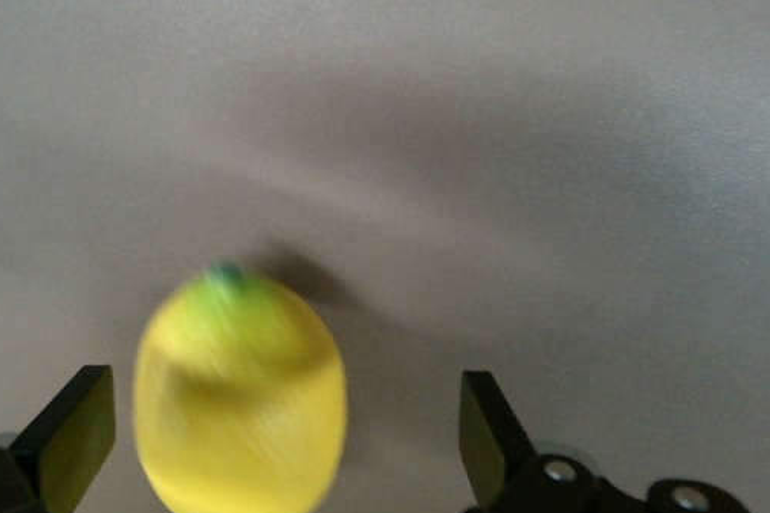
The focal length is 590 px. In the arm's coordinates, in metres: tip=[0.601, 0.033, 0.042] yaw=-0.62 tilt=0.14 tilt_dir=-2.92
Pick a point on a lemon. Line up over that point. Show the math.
Lemon: pixel (240, 400)
Where the gripper would land: (288, 399)
Gap right in the picture ≈ -0.008 m
Gap up in the picture ≈ 0.013 m
Picture right, in the arm's axes = (cos(yaw), sin(yaw)) = (cos(-0.62), sin(-0.62)) = (0.814, -0.581)
Picture up, in the arm's axes = (-sin(yaw), cos(yaw)) = (0.581, 0.814)
Move = gap right × picture right + gap up × picture up = -0.008 × (0.814, -0.581) + 0.013 × (0.581, 0.814) = (0.001, 0.015) m
Goal = tip + move = (0.601, 0.033) + (0.001, 0.015) = (0.602, 0.048) m
Distance to move = √(0.001² + 0.015²) = 0.015 m
Lined up to begin with (within 0.02 m)? 0.015 < 0.02, so yes
